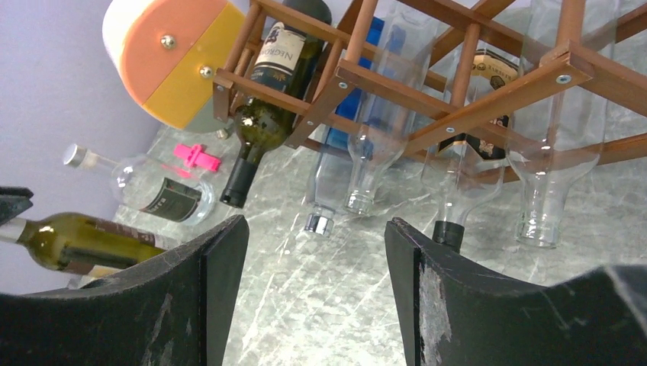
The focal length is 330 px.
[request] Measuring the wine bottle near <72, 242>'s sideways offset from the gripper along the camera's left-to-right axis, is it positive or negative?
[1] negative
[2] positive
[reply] [1]
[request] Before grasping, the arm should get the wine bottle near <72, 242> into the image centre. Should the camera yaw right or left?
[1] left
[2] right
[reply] [1]
